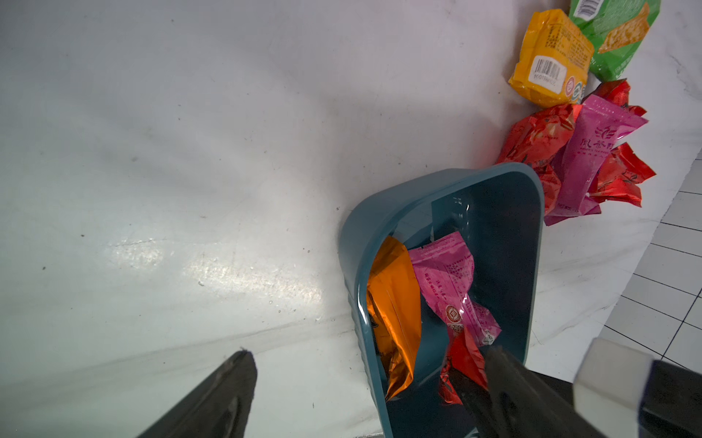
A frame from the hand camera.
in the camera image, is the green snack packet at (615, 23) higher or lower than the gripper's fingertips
In the camera image, the green snack packet at (615, 23) appears higher than the gripper's fingertips.
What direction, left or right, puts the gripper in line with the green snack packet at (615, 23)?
Right, as far as I can tell.
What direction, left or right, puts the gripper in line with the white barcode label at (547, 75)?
Right, as far as I can tell.
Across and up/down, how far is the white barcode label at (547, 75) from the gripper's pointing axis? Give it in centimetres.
It's 15.9cm right and 9.6cm up.
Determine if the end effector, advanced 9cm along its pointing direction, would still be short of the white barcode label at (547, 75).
Yes
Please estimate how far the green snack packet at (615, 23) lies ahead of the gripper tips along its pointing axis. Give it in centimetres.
Approx. 20.4cm.
